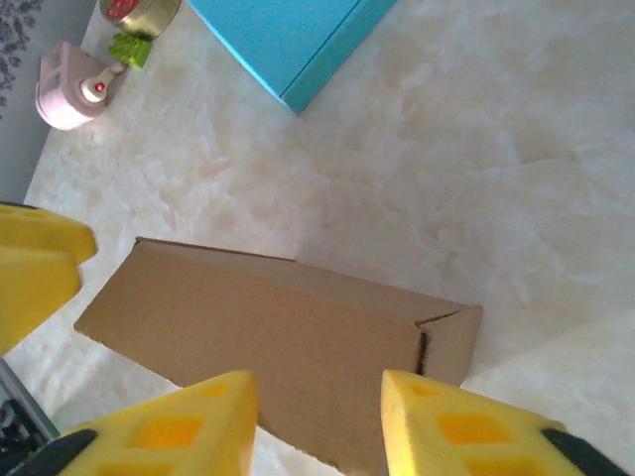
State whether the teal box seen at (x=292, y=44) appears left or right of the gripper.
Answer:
left
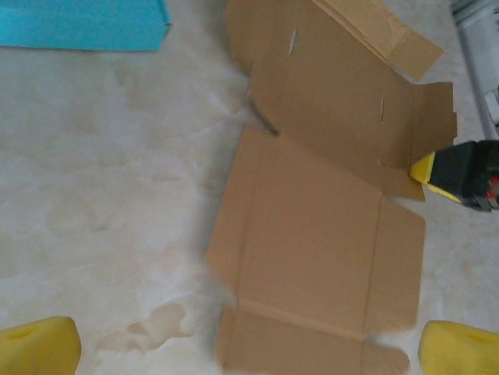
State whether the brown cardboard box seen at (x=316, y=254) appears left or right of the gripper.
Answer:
right
